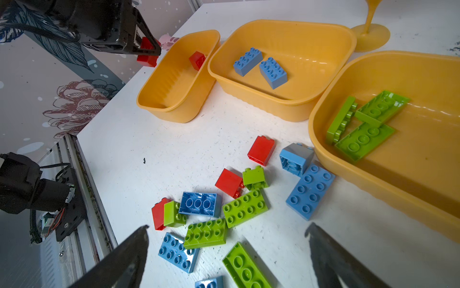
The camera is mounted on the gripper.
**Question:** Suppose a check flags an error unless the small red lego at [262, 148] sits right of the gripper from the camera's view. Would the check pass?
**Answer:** yes

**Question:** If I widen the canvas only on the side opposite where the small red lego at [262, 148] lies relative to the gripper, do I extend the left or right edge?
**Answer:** left

